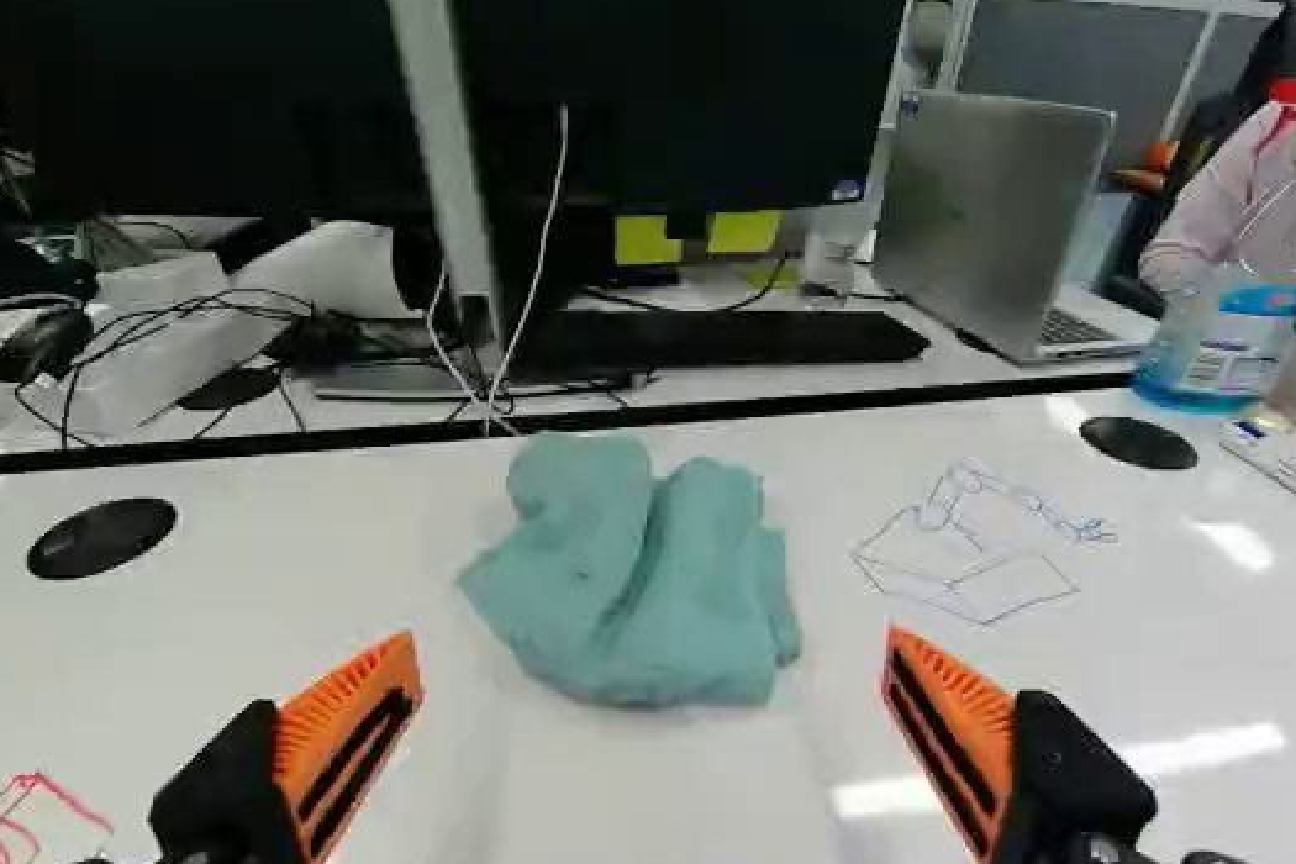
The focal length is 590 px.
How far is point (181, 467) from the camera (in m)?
0.467
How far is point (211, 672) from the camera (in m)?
0.311
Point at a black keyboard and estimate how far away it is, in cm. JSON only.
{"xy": [573, 341], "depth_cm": 59.5}
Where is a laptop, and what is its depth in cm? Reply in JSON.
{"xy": [991, 181], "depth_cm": 60.7}
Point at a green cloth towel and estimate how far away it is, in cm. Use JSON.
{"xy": [635, 593], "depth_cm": 34.1}
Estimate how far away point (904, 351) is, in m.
0.626
